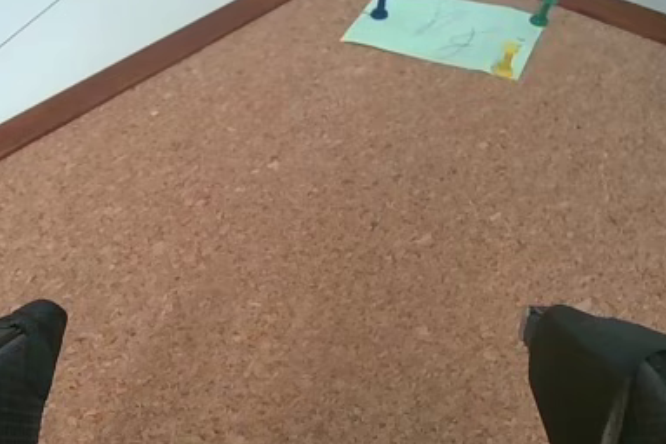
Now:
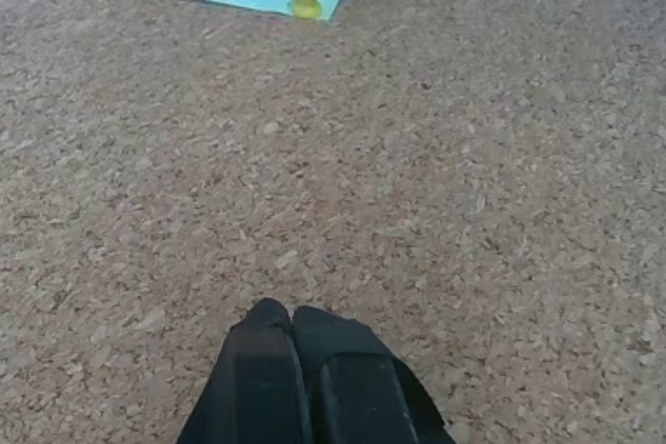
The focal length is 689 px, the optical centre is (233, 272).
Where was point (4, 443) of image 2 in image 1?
[357, 286]
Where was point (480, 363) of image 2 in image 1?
[600, 275]
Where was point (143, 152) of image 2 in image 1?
[409, 152]
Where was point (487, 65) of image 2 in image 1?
[619, 117]
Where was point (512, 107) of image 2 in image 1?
[632, 144]
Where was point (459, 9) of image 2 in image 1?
[604, 78]
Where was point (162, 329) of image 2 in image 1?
[431, 244]
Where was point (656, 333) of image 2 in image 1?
out of view
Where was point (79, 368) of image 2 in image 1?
[389, 257]
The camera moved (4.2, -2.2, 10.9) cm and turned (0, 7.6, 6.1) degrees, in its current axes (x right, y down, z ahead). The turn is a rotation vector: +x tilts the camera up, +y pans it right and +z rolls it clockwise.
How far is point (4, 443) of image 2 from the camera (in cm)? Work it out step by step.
Same point in image 1: (357, 286)
Lens distortion: small
With the camera's turn undone = (357, 286) rotated by (0, -7.6, -6.1) degrees = (265, 278)
Shift in x = 265 − 4 = 261 px
Pixels from centre = 265 − 233 = 32 px
Depth = (focal length × move right − pixels from centre × move ahead) ÷ shift = (689 × 4.2 − 32 × 10.9) ÷ 261 = (2893.8 − 348.8) ÷ 261 = 2545 ÷ 261 = 9.8 cm
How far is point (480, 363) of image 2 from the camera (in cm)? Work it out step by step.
Same point in image 1: (600, 275)
Lens distortion: small
With the camera's turn undone = (600, 275) rotated by (0, -7.6, -6.1) degrees = (488, 243)
Shift in y = 243 − 363 = -120 px
Pixels from centre = 243 − 272 = -29 px
Depth = (focal length × move down − pixels from centre × move ahead) ÷ shift = (689 × (-2.2) − (-29) × 10.9) ÷ (-120) = (-1515.8 − (-316.1)) ÷ (-120) = -1199.7 ÷ (-120) = 10.0 cm
